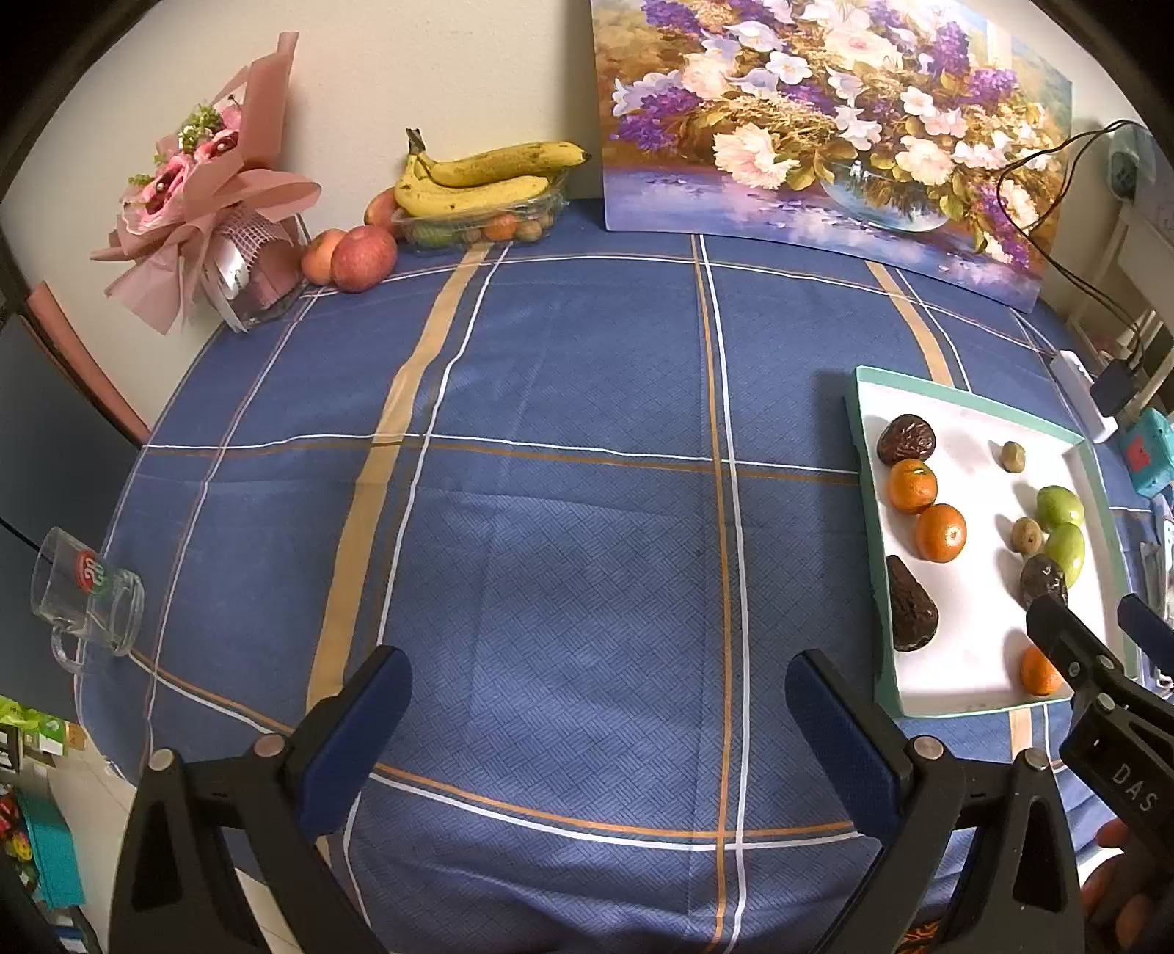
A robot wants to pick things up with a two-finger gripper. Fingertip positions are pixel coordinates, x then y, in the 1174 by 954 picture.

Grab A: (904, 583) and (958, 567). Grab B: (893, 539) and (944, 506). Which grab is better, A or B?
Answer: B

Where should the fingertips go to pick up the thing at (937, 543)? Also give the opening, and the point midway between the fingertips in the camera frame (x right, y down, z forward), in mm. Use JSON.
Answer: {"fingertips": [[877, 466], [961, 564]], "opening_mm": 86, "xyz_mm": [205, 0, 228]}

